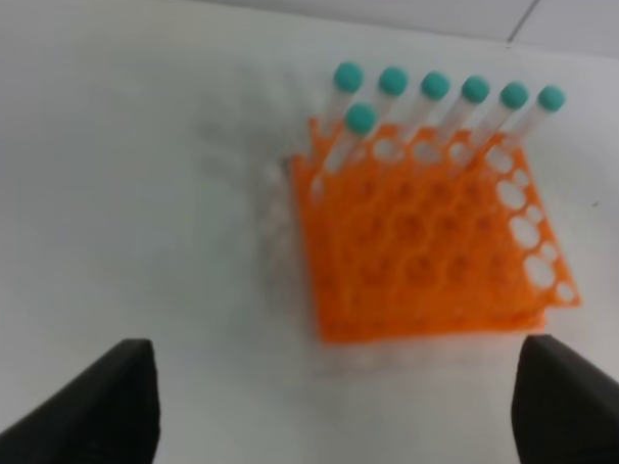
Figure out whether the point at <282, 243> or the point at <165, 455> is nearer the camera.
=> the point at <165, 455>
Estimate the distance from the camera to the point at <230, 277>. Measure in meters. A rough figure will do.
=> around 0.47 m
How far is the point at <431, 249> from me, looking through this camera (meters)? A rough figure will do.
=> around 0.49 m
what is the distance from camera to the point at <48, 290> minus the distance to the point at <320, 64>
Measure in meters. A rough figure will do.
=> around -0.19 m
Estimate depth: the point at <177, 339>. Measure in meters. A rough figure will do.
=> around 0.43 m
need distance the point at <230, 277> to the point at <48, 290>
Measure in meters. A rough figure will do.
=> around 0.12 m
